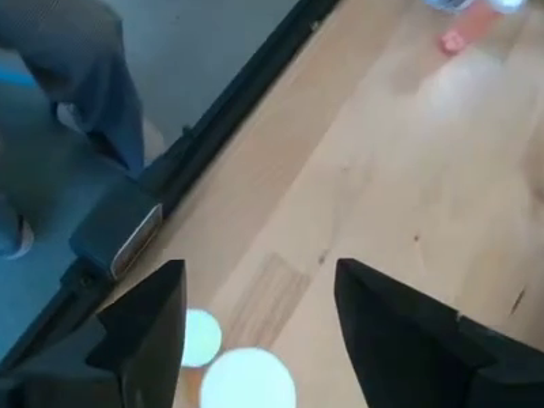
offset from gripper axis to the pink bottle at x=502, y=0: right: 19 cm; up: 9 cm
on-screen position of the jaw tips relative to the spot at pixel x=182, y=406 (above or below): above
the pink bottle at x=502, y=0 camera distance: 31 cm
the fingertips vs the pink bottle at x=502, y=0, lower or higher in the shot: lower
